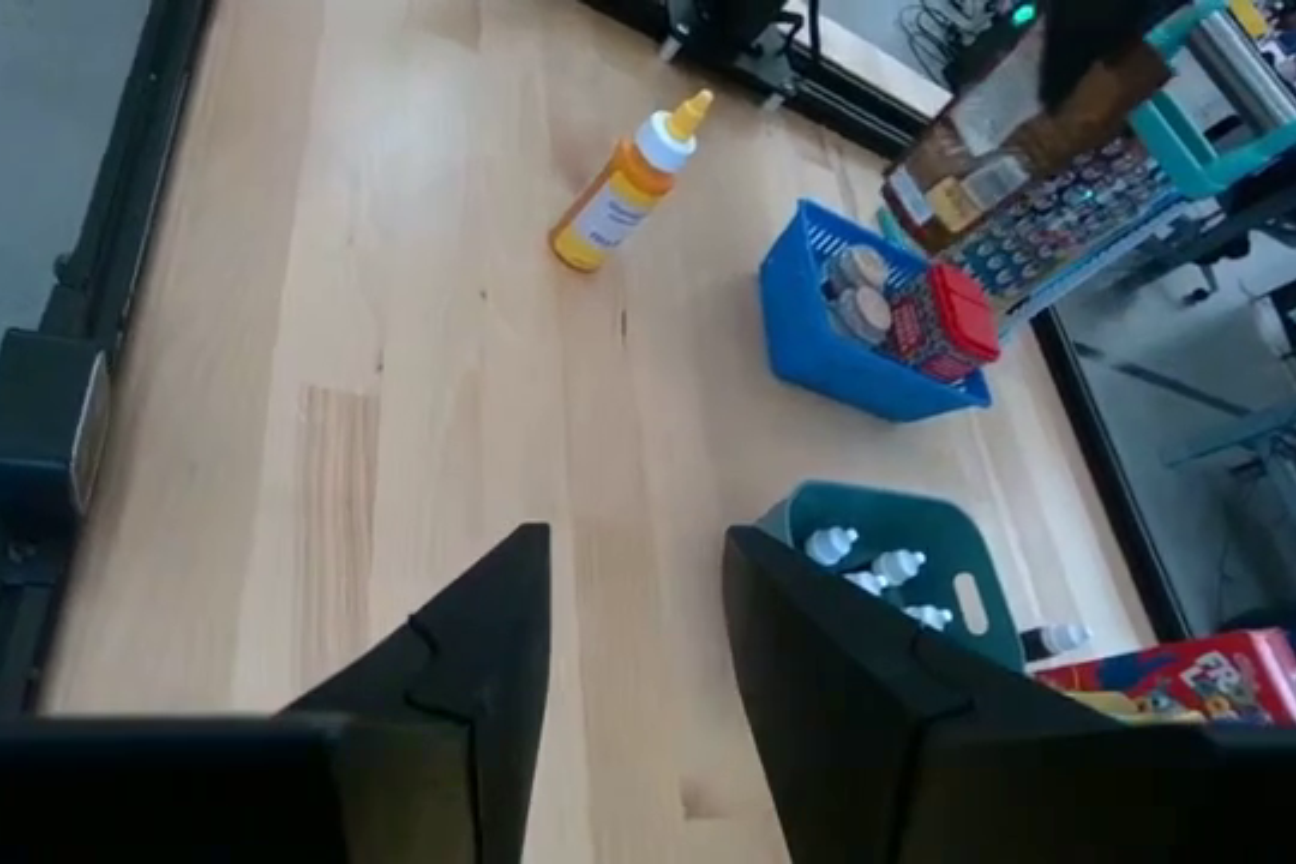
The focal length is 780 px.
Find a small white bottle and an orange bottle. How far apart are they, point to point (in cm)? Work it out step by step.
Small white bottle: pixel (829, 543), depth ≈ 39.2 cm
Orange bottle: pixel (632, 183), depth ≈ 39.2 cm
Offset across the image ≈ 20.6 cm
Depth offset = 39.2 − 39.2 = 0.0 cm
Total distance = √(offset across the image² + depth offset²) = √(20.6² + 0.0²) = 20.6 cm
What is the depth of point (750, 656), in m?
0.094
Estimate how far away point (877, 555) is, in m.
0.442
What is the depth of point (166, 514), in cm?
27.9
